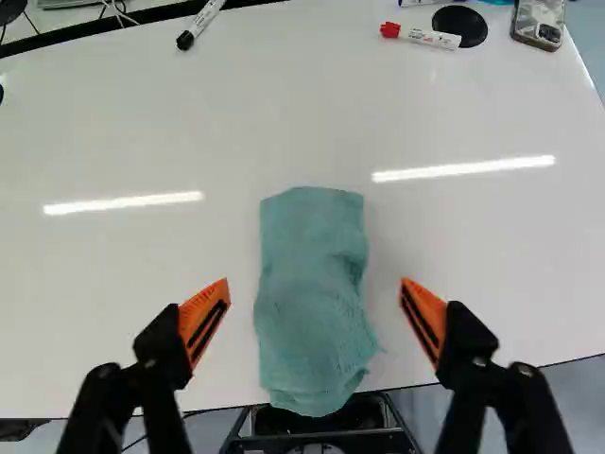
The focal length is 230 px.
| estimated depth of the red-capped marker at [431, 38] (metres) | 0.332 |
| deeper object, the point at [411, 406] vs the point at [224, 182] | point at [411, 406] |
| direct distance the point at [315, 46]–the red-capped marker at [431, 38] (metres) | 0.177 |
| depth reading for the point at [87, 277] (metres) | 0.297 |
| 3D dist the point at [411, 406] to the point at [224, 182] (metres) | 1.096 |
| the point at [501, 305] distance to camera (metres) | 0.272 |
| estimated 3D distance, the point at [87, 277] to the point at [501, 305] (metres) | 0.535 |
